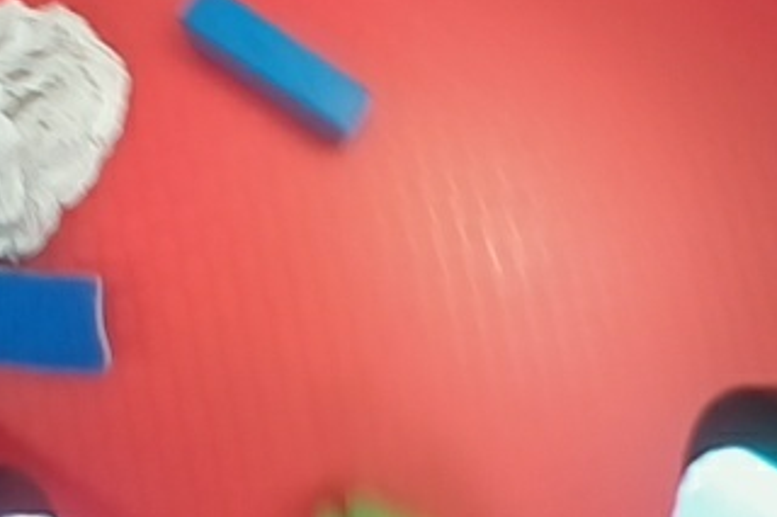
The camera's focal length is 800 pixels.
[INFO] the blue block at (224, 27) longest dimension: 6.0 cm.
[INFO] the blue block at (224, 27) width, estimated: 1.7 cm.
